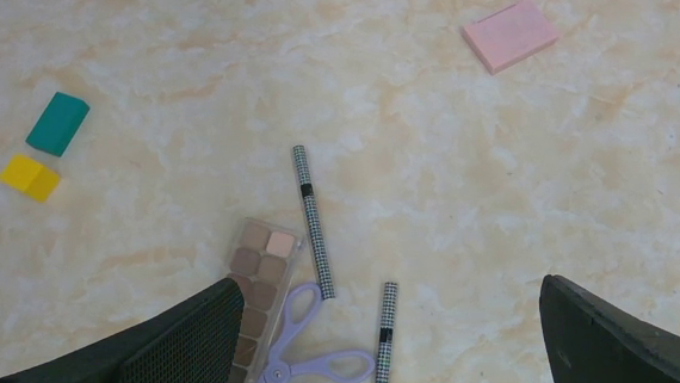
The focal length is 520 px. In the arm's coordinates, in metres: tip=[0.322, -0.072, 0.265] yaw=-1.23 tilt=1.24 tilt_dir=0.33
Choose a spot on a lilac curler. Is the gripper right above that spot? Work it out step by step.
Lilac curler: at (282, 371)
Going straight down, the gripper lands at: (378, 369)
Gap right in the image ≈ -0.069 m
Gap up in the image ≈ -0.003 m
Image right, in the arm's axes = (cos(yaw), sin(yaw)) = (cos(-1.23), sin(-1.23)) = (0.334, -0.942)
Image up, in the arm's axes = (-sin(yaw), cos(yaw)) = (0.942, 0.334)
Move = gap right × image right + gap up × image up = -0.069 × (0.334, -0.942) + (-0.003) × (0.942, 0.334) = (-0.026, 0.064) m
Target = tip + move = (0.322, -0.072) + (-0.026, 0.064) = (0.296, -0.008) m
Distance to move = √((-0.026)² + 0.064²) = 0.069 m
Lined up (within 0.02 m)? 0.069 ≥ 0.02, so no
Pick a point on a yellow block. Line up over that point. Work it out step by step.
Yellow block: at (25, 174)
Going straight down, the gripper lands at: (378, 369)
Gap right in the image ≈ -0.272 m
Gap up in the image ≈ 0.137 m
Image right, in the arm's axes = (cos(yaw), sin(yaw)) = (cos(-1.23), sin(-1.23)) = (0.334, -0.942)
Image up, in the arm's axes = (-sin(yaw), cos(yaw)) = (0.942, 0.334)
Move = gap right × image right + gap up × image up = -0.272 × (0.334, -0.942) + 0.137 × (0.942, 0.334) = (0.038, 0.302) m
Target = tip + move = (0.322, -0.072) + (0.038, 0.302) = (0.360, 0.230) m
Distance to move = √(0.038² + 0.302²) = 0.304 m
Lined up before the move (within 0.02 m)? 0.304 ≥ 0.02, so no
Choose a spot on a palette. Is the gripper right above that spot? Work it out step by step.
Palette: at (267, 246)
Going straight down, the gripper lands at: (378, 369)
Gap right in the image ≈ -0.088 m
Gap up in the image ≈ 0.092 m
Image right, in the arm's axes = (cos(yaw), sin(yaw)) = (cos(-1.23), sin(-1.23)) = (0.334, -0.942)
Image up, in the arm's axes = (-sin(yaw), cos(yaw)) = (0.942, 0.334)
Move = gap right × image right + gap up × image up = -0.088 × (0.334, -0.942) + 0.092 × (0.942, 0.334) = (0.057, 0.114) m
Target = tip + move = (0.322, -0.072) + (0.057, 0.114) = (0.379, 0.042) m
Distance to move = √(0.057² + 0.114²) = 0.127 m
Lined up (within 0.02 m)? 0.127 ≥ 0.02, so no
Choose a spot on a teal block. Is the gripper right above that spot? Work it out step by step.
Teal block: at (60, 121)
Going straight down, the gripper lands at: (378, 369)
Gap right in the image ≈ -0.263 m
Gap up in the image ≈ 0.190 m
Image right, in the arm's axes = (cos(yaw), sin(yaw)) = (cos(-1.23), sin(-1.23)) = (0.334, -0.942)
Image up, in the arm's axes = (-sin(yaw), cos(yaw)) = (0.942, 0.334)
Move = gap right × image right + gap up × image up = -0.263 × (0.334, -0.942) + 0.190 × (0.942, 0.334) = (0.091, 0.311) m
Target = tip + move = (0.322, -0.072) + (0.091, 0.311) = (0.413, 0.239) m
Distance to move = √(0.091² + 0.311²) = 0.324 m
Lined up (within 0.02 m)? 0.324 ≥ 0.02, so no
